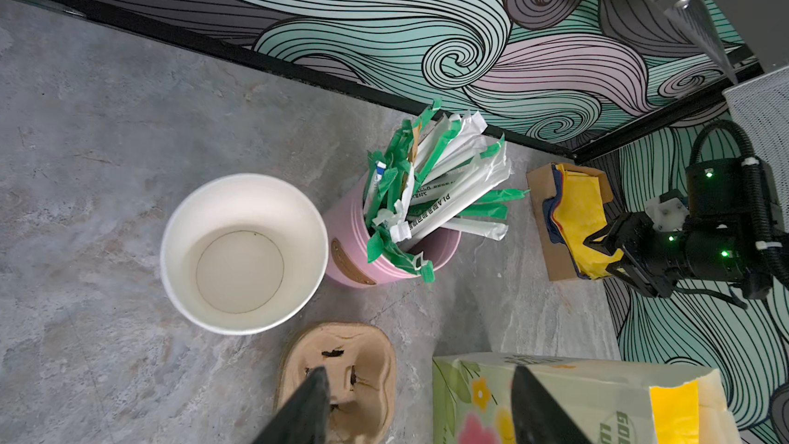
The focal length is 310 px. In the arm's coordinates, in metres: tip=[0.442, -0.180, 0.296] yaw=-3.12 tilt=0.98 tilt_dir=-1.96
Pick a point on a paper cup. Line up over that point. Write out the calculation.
Paper cup: at (246, 237)
Going straight down, the gripper lands at: (286, 356)
Gap right in the image ≈ -0.048 m
Gap up in the image ≈ 0.085 m
Image right, in the arm's axes = (cos(yaw), sin(yaw)) = (cos(-3.12), sin(-3.12)) = (-1.000, -0.022)
Image up, in the arm's axes = (-sin(yaw), cos(yaw)) = (0.022, -1.000)
Move = gap right × image right + gap up × image up = -0.048 × (-1.000, -0.022) + 0.085 × (0.022, -1.000) = (0.050, -0.084) m
Goal = tip + move = (0.442, -0.180) + (0.050, -0.084) = (0.492, -0.264) m
Length of the move = √(0.050² + (-0.084)²) = 0.098 m
Lined up before moving (within 0.02 m)? 0.098 ≥ 0.02, so no
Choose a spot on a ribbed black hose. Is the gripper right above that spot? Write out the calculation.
Ribbed black hose: at (752, 176)
Going straight down, the gripper lands at: (286, 356)
Gap right in the image ≈ 0.395 m
Gap up in the image ≈ 0.156 m
Image right, in the arm's axes = (cos(yaw), sin(yaw)) = (cos(-3.12), sin(-3.12)) = (-1.000, -0.022)
Image up, in the arm's axes = (-sin(yaw), cos(yaw)) = (0.022, -1.000)
Move = gap right × image right + gap up × image up = 0.395 × (-1.000, -0.022) + 0.156 × (0.022, -1.000) = (-0.392, -0.165) m
Goal = tip + move = (0.442, -0.180) + (-0.392, -0.165) = (0.050, -0.345) m
Length of the move = √((-0.392)² + (-0.165)²) = 0.425 m
Lined up (within 0.02 m)? 0.425 ≥ 0.02, so no
